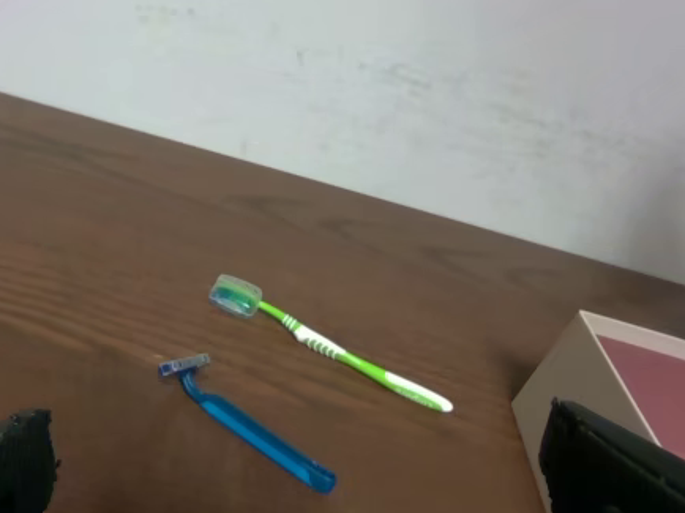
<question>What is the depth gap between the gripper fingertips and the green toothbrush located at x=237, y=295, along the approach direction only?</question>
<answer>9.9 inches</answer>
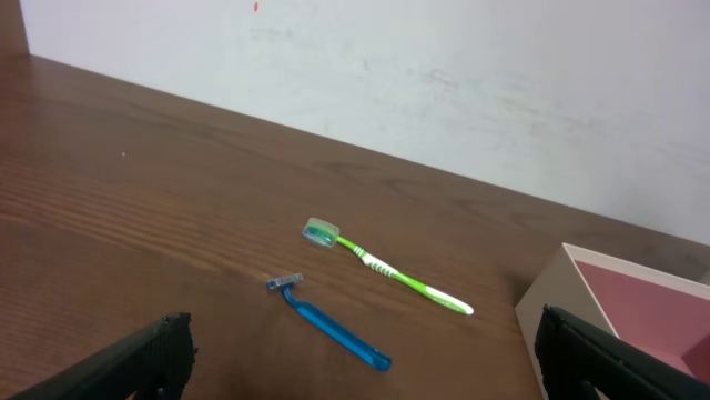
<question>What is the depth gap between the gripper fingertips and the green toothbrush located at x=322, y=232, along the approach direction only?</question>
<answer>9.9 inches</answer>
